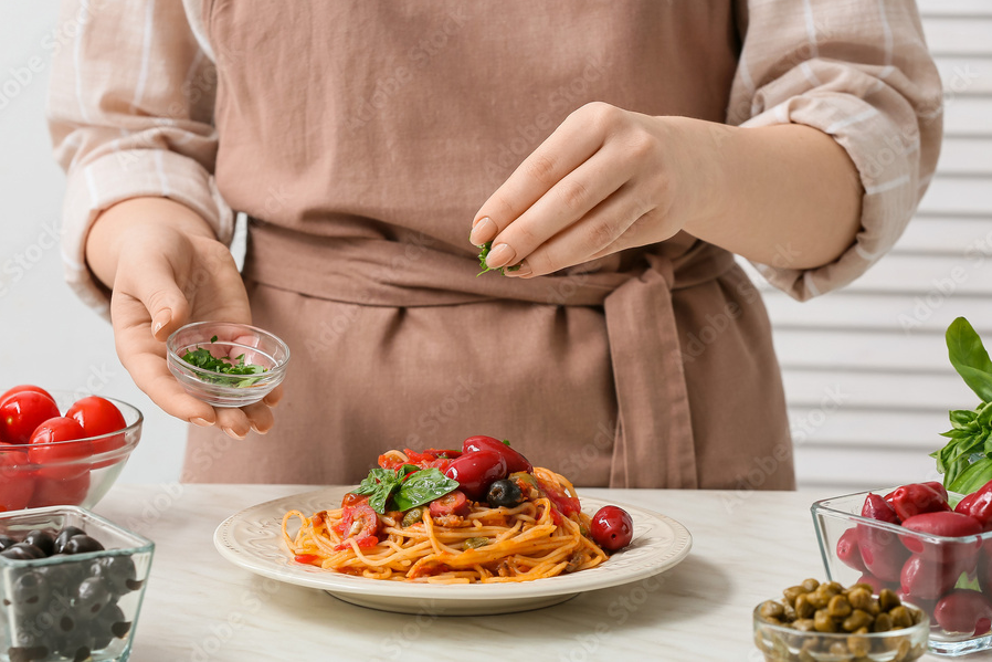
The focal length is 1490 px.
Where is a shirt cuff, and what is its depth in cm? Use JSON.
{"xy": [875, 174], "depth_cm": 104.4}
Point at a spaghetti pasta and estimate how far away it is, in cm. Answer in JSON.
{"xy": [455, 539], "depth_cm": 87.0}
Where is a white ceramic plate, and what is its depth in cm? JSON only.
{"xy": [442, 600], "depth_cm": 78.6}
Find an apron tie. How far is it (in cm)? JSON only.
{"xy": [620, 296], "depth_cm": 108.7}
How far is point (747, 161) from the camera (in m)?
0.969
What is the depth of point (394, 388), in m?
1.091
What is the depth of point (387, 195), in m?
1.079
